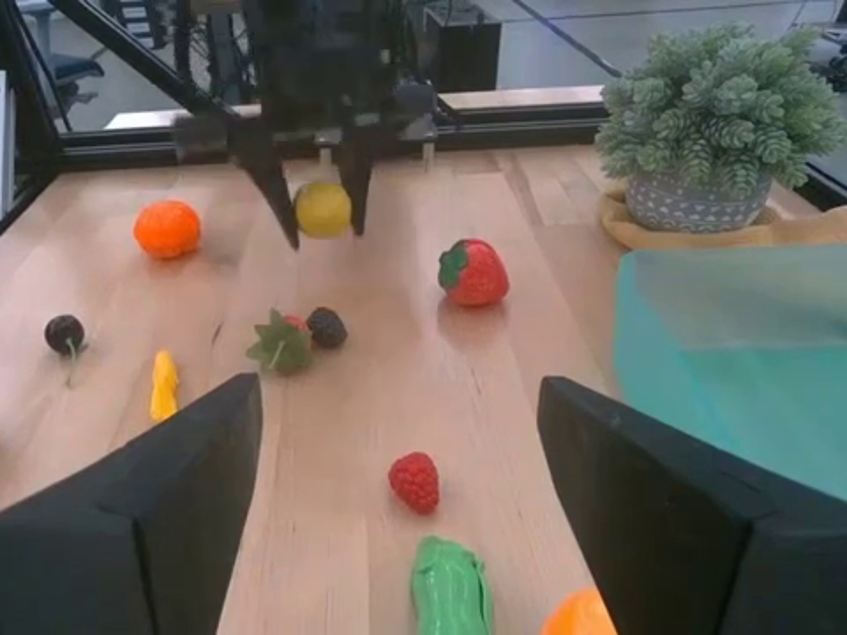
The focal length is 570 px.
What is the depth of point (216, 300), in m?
0.417
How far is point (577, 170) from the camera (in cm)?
55.7
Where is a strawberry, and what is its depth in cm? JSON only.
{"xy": [475, 274], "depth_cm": 37.5}
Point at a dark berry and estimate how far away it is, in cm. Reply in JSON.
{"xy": [325, 327], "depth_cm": 36.1}
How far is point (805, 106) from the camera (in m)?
0.349
